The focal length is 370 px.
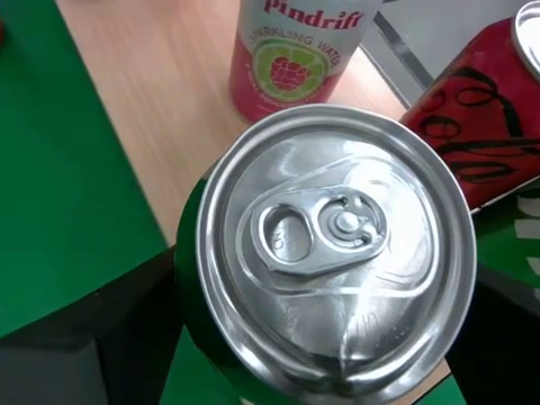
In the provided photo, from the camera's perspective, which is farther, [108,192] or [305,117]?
[108,192]

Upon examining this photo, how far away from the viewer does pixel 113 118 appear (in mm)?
221

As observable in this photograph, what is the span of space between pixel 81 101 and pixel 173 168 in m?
0.11

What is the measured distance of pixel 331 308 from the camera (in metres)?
0.07

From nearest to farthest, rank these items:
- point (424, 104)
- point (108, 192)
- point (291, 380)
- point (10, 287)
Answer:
point (291, 380) < point (424, 104) < point (10, 287) < point (108, 192)

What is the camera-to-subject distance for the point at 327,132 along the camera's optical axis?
8.2 cm

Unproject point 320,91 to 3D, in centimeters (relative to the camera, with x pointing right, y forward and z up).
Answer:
(2.8, 20.2, 6.2)

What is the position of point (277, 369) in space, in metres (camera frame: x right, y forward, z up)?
(0.001, 0.065, -0.030)

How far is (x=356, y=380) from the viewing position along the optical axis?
6.5 cm

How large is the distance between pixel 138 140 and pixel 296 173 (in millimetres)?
167

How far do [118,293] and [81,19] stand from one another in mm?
239

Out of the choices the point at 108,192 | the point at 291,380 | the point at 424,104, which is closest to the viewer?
the point at 291,380

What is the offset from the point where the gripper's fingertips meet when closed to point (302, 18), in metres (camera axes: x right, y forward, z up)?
(0.001, 0.044, 0.096)

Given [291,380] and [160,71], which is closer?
[291,380]

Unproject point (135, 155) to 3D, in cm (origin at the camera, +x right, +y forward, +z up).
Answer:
(-7.9, 21.5, 2.8)

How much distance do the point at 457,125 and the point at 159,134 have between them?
163 millimetres

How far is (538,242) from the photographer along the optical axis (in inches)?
5.91

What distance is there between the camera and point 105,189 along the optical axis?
0.24m

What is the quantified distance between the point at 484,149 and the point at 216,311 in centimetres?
13.6

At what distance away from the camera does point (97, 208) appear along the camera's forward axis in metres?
0.24

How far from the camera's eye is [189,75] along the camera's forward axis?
0.24m

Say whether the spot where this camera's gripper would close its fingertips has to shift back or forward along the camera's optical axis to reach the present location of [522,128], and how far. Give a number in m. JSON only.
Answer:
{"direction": "forward", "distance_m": 0.026}

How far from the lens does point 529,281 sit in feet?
0.53

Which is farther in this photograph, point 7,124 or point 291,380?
point 7,124

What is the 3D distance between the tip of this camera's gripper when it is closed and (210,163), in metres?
0.13

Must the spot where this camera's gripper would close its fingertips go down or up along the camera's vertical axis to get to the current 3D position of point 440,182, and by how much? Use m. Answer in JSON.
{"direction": "up", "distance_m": 0.022}

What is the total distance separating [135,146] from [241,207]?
164 mm
